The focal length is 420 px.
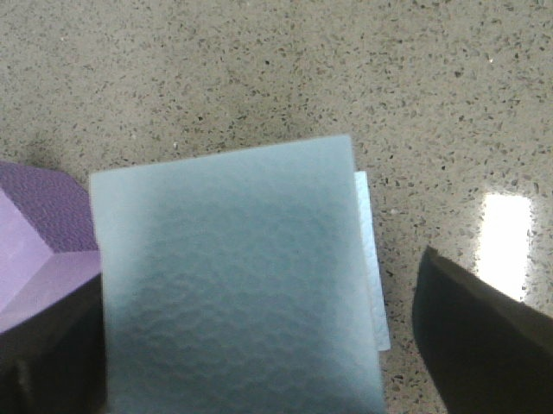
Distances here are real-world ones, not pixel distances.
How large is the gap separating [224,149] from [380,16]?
10.3 cm

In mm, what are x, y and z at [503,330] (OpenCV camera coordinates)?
(39, 25, 75)

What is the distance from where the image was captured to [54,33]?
253 millimetres

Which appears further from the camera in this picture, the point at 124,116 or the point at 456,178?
the point at 124,116

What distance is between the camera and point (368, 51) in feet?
0.697

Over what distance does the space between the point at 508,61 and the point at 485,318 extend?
16.0 cm

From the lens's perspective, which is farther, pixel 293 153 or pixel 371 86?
pixel 371 86

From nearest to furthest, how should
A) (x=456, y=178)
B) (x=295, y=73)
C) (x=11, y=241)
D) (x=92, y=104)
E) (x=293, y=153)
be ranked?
(x=293, y=153), (x=11, y=241), (x=456, y=178), (x=295, y=73), (x=92, y=104)

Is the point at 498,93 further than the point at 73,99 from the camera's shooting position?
No

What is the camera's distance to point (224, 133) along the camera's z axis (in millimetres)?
223

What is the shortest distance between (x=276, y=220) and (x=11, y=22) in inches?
10.35

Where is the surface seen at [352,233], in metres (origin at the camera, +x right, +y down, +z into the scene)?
(0.015, 0.009, 0.082)

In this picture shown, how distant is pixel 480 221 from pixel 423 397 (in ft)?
0.269

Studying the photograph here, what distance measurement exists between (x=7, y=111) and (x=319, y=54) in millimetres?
187

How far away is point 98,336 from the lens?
0.083 meters

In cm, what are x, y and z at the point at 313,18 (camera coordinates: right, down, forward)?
(1.9, -8.8, 22.1)

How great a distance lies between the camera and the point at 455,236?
193 mm

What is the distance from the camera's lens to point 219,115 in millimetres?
225

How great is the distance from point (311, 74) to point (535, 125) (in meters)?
0.106

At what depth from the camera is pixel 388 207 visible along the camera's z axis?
0.201m

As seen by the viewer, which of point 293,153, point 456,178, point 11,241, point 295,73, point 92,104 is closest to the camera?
point 293,153

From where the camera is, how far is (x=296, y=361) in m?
0.082

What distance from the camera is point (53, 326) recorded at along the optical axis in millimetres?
72
